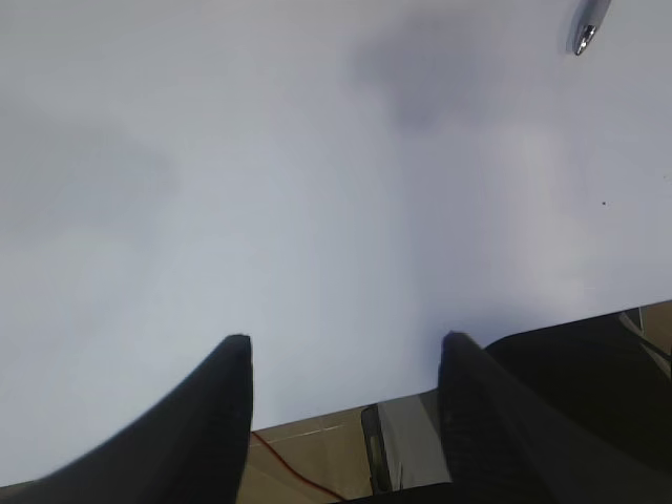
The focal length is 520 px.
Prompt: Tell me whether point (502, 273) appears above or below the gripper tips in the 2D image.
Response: Above.

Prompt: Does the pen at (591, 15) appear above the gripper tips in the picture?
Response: Yes.

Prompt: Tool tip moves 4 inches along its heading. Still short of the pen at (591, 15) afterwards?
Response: Yes.

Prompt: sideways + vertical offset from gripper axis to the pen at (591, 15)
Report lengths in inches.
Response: Right: 5.7 inches, up: 3.3 inches.

